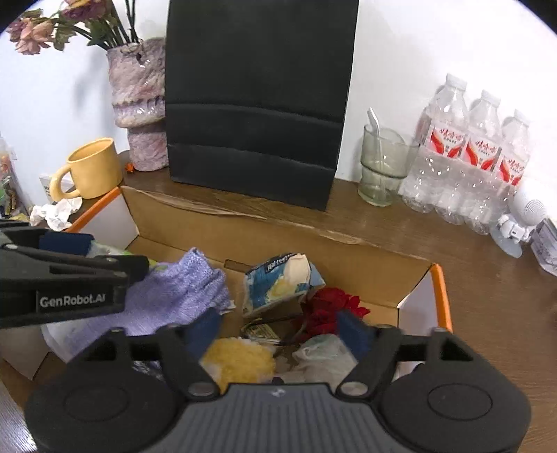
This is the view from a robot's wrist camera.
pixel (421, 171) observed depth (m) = 0.333
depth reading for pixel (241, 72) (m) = 0.261
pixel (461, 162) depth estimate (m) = 0.294
